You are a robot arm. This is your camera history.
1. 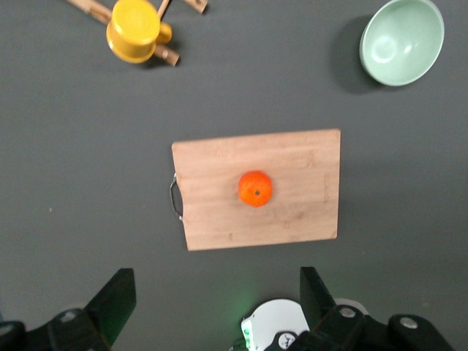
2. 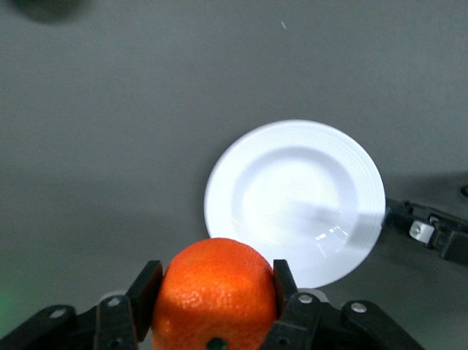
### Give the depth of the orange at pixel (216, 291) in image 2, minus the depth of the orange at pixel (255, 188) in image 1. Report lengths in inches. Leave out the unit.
-15.8

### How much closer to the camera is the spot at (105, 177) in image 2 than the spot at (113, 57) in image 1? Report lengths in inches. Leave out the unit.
4.8

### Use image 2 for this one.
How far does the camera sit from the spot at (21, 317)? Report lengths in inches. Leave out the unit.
17.6

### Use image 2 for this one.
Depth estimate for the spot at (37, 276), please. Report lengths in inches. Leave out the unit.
16.9

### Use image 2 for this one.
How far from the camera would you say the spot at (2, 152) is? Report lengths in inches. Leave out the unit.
15.4

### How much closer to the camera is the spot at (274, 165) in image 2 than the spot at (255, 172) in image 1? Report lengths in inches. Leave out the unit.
7.7

